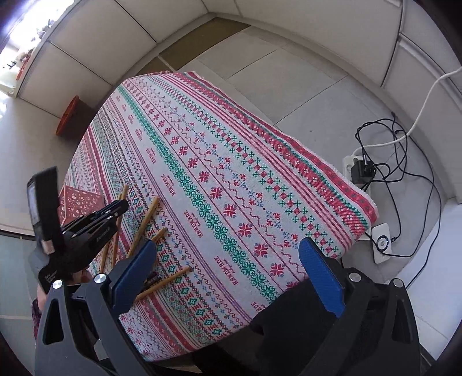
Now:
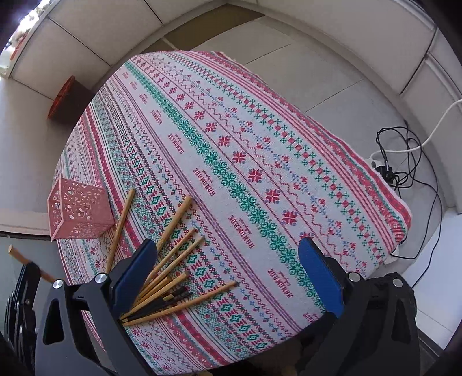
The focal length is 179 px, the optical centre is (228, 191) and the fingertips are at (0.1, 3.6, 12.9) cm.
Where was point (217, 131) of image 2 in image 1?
[179, 143]
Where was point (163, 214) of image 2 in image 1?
[140, 212]
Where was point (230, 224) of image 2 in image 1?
[185, 218]
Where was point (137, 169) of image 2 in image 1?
[124, 178]
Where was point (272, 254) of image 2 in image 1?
[216, 243]
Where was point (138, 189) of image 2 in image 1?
[124, 194]
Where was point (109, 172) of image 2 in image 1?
[105, 182]
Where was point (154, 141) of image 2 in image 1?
[136, 154]
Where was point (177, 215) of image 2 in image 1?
[148, 212]
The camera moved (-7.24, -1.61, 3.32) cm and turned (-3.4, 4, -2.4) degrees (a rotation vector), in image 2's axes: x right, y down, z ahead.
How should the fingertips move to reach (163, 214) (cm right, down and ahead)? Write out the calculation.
In image 1: (140, 212)
Lens distortion: too large to triangulate
Estimated depth ≈ 20.6 cm
Right of the camera ≈ -7.9 cm
Down from the camera ≈ 2.8 cm
From the fingertips = (right, down, depth) - fingertips = (-7.9, 2.8, 20.6) - (0.1, 3.6, 12.9) = (-8.0, -0.8, 7.7) cm
Between the fingers? no
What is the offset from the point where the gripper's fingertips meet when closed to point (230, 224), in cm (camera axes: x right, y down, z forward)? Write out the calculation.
In image 1: (185, 218)
Lens distortion: small
Corrected for the turn = (185, 218) rotated by (3.4, -4, 2.4) degrees = (171, 206)
Parallax in x = 171 - 230 = -59 px
Pixels from centre = 171 - 228 = -57 px
Depth = (focal length · move right - pixels from centre · move ahead) / parallax = (179 · (-7.24) - (-57) · 3.32) / (-59) = (-1295.96 - (-189.24)) / (-59) = -1106.72 / (-59) = 18.8 cm
Right of the camera ≈ 0.3 cm
Down from the camera ≈ 3.6 cm
From the fingertips = (right, down, depth) - fingertips = (0.3, 3.6, 18.8) - (0.1, 3.6, 12.9) = (0.2, 0.0, 5.9) cm
Between the fingers? no
